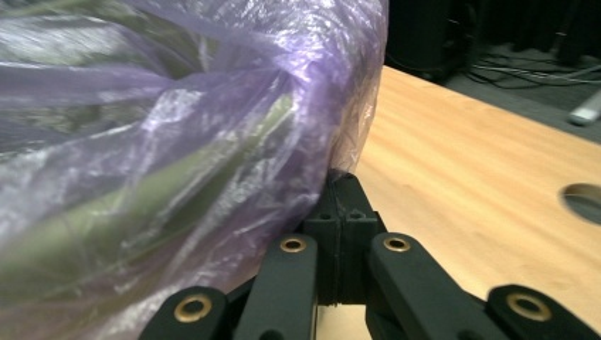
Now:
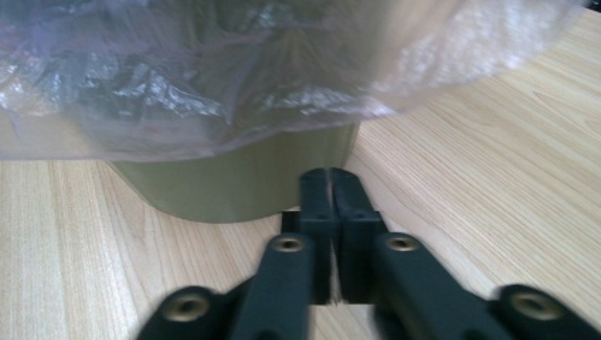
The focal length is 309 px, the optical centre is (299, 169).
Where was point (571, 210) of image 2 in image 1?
out of view
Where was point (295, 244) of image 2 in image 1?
on the gripper
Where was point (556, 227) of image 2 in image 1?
out of view
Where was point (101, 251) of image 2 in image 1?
out of view
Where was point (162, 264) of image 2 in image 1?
out of view
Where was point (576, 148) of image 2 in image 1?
hidden
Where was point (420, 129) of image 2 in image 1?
hidden
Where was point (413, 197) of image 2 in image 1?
out of view
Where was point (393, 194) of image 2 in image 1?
out of view
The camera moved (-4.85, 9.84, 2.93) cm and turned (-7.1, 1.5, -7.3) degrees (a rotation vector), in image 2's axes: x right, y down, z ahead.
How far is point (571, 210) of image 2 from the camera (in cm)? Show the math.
Match in image 1: out of view, so can't triangulate
Depth: about 17.0 cm
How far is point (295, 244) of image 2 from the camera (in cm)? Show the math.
Match in image 1: it moves with the camera, so can't triangulate
Depth: about 7.0 cm
